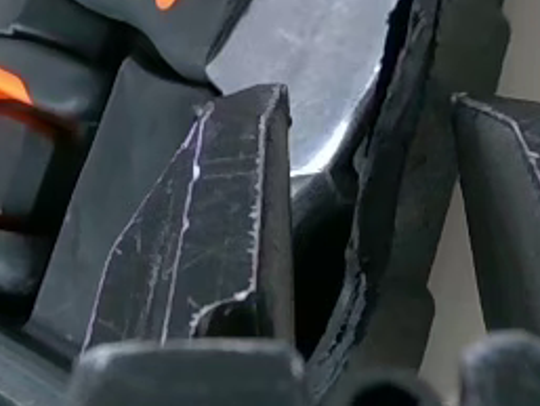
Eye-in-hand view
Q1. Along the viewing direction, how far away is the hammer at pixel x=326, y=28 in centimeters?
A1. I'd say 12.4 centimetres.

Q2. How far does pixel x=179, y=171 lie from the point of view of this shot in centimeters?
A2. It's 8.3 centimetres away.

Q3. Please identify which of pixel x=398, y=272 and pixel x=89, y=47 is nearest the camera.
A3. Pixel x=398, y=272 is closer.

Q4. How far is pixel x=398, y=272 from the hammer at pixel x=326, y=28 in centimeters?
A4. Roughly 3.9 centimetres in a straight line.

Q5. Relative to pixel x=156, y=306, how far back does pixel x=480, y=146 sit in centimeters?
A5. by 3.8 centimetres

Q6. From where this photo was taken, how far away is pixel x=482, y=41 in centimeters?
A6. 11.8 centimetres or so.

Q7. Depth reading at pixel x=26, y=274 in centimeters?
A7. Around 15.7 centimetres.

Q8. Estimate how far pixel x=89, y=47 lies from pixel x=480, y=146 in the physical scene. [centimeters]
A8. The distance is about 10.0 centimetres.

